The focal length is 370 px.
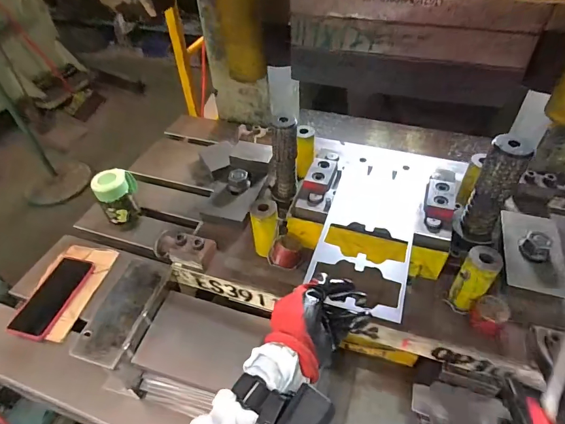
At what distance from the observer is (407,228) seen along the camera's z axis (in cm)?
51.6

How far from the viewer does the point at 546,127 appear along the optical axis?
84.7cm

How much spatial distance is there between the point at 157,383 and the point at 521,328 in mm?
525

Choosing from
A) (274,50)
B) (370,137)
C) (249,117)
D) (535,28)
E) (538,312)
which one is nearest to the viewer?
(535,28)

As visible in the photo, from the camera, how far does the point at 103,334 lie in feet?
1.75

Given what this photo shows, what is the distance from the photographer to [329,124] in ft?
4.64

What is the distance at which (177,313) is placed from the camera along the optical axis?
571 mm

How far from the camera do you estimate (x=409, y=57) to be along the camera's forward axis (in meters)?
0.36

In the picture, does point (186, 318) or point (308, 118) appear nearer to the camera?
point (186, 318)

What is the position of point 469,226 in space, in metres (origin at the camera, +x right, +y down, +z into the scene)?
(0.278, 0.021, 0.557)

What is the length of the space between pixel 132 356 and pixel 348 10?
51.1 centimetres

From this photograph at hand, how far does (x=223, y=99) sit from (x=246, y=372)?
0.91 m

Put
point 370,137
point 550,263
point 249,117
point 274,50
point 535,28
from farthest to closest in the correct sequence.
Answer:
point 370,137 > point 249,117 > point 550,263 > point 274,50 > point 535,28

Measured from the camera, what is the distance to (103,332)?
53.5cm

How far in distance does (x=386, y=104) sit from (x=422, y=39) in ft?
5.30

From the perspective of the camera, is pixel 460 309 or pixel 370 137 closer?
pixel 460 309

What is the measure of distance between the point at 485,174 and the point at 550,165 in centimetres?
57.0

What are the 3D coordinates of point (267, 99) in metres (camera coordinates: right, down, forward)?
(-0.043, -0.318, 1.055)

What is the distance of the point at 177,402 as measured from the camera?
572 mm

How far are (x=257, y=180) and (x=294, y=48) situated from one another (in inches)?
13.39

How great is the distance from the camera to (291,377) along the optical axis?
0.34 meters

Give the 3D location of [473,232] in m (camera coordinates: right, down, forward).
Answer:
(0.283, 0.030, 0.554)

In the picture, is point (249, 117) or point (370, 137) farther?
point (370, 137)
